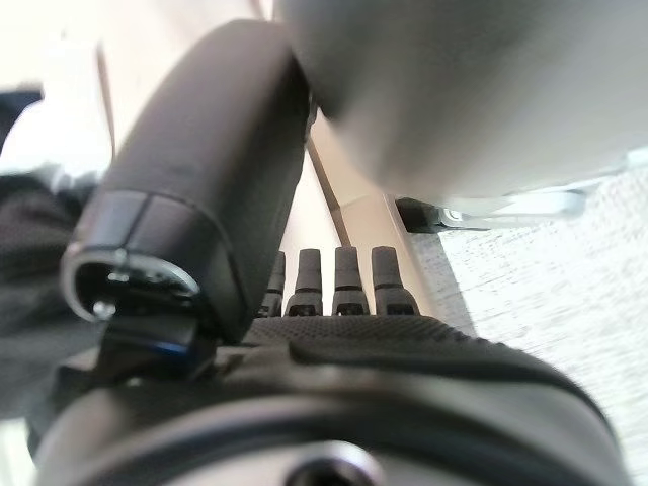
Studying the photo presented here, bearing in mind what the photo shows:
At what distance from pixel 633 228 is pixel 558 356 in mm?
244

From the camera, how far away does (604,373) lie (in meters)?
0.51

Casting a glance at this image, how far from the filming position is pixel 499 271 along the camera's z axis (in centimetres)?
56.2

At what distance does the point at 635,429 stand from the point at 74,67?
1.01 m

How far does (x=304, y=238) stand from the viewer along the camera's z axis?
0.42 meters

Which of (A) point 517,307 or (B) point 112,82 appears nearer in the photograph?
(B) point 112,82

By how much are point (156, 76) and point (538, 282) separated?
68.2 centimetres

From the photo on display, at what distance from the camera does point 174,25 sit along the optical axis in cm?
40.8

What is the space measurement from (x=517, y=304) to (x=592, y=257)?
136 millimetres

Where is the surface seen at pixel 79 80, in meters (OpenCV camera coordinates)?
(-0.270, -0.198, 0.374)

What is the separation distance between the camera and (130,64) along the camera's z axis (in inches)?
15.26

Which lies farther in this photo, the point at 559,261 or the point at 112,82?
the point at 559,261

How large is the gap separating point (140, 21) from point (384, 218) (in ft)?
1.39

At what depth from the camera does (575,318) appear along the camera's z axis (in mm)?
522

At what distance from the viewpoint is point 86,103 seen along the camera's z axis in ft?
1.21

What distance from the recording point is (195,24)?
1.377 ft

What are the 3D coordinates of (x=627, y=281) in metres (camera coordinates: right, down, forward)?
(0.533, 0.066, 0.490)

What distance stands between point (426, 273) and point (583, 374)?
303mm

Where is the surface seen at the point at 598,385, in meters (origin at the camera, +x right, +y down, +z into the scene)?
(0.513, 0.247, 0.516)

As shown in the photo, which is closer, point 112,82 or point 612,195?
point 112,82

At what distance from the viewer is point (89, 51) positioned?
0.39m
